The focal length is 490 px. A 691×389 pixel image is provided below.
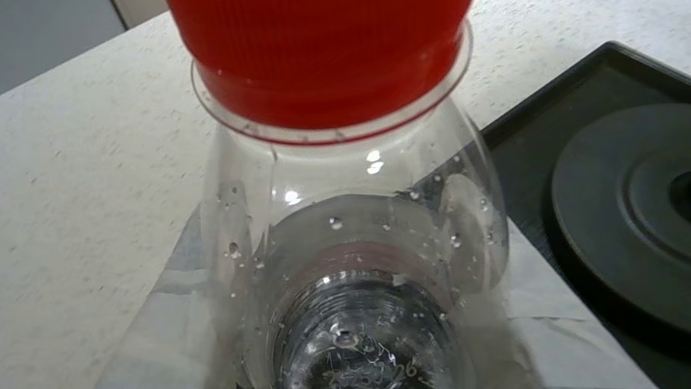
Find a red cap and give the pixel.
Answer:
(318, 27)

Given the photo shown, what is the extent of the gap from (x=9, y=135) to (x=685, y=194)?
468mm

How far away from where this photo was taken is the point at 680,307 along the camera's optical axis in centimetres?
22.5

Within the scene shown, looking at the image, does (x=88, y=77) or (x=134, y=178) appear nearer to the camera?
(x=134, y=178)

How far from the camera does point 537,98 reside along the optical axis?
32.9cm

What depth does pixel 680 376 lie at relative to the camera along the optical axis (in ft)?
0.729

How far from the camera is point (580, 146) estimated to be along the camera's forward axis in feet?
0.934

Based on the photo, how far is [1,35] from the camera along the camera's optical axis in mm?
1363

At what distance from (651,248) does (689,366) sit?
0.176 ft

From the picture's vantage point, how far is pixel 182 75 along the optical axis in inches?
15.91

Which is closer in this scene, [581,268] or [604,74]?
[581,268]

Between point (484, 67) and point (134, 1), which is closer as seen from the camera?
point (484, 67)

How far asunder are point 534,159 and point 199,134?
228 mm

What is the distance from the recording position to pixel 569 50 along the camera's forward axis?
0.373m

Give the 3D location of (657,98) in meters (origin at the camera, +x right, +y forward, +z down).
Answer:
(0.190, 0.319, -0.058)

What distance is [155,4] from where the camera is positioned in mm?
1640

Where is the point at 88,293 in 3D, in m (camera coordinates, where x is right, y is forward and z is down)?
(-0.156, 0.279, 0.060)

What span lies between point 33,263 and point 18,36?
144.2cm
